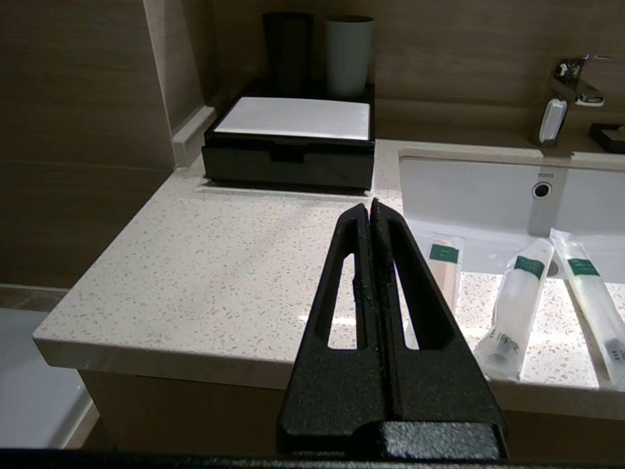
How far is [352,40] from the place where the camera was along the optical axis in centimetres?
61.1

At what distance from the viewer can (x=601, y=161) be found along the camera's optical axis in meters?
0.634

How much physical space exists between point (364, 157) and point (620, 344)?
322 millimetres

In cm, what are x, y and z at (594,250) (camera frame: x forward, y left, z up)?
(65.9, -45.9, -2.6)

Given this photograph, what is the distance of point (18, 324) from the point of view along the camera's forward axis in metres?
0.684

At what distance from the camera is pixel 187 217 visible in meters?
0.503

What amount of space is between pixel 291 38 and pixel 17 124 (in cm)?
39.7

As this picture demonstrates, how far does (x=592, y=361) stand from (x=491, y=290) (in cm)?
10.1

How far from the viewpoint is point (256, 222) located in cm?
49.3

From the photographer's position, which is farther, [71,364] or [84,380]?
[84,380]

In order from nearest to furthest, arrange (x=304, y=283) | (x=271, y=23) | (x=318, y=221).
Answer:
(x=304, y=283) → (x=318, y=221) → (x=271, y=23)

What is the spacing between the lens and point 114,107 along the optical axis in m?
0.558

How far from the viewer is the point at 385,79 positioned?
71.5cm

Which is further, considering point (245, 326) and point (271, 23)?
point (271, 23)

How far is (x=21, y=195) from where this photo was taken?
2.189ft

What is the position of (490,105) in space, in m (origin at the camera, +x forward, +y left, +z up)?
(0.713, -0.307, 0.222)

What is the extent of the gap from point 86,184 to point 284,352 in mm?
461

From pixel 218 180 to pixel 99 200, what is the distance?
0.213 m

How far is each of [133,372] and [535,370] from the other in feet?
1.093

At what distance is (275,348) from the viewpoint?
1.135 ft

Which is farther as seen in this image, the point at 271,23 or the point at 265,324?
the point at 271,23

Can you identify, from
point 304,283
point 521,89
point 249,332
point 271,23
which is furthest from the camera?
point 521,89

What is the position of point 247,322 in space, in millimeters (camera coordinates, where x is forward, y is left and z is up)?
(369, 56, -77)
